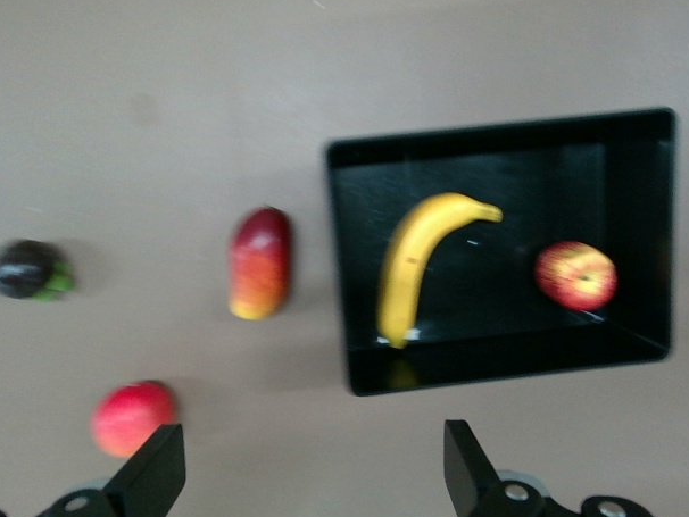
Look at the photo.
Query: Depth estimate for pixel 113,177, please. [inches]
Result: About 18.8 inches from the camera.
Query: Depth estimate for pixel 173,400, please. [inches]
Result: About 20.4 inches from the camera.
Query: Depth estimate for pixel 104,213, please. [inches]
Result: About 19.0 inches from the camera.
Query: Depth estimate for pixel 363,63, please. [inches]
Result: About 18.5 inches from the camera.
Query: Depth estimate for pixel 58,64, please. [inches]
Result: About 18.0 inches from the camera.
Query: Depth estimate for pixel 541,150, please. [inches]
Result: About 19.2 inches from the camera.
